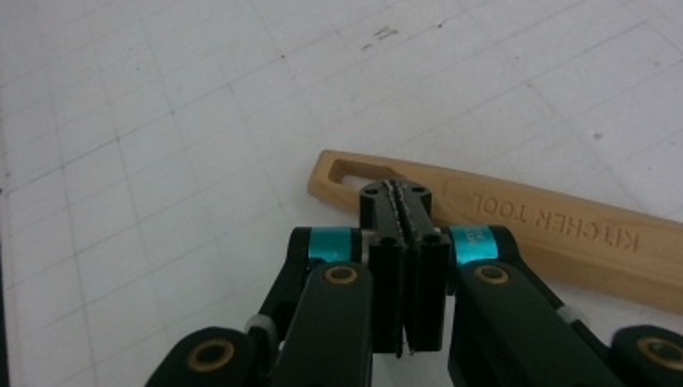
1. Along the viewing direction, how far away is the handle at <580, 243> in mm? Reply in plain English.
Depth: 97 mm.
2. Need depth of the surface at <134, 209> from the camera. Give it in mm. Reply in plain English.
138 mm or so.
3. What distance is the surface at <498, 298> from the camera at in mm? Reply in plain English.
The camera is 60 mm from the surface at <498, 298>.
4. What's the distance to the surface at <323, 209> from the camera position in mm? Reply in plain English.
It's roughly 124 mm from the lens.
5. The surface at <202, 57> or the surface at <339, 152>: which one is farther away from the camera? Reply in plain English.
The surface at <202, 57>, by depth.
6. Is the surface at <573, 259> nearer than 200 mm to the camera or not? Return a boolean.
true
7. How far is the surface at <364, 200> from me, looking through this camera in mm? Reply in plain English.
Roughly 95 mm.
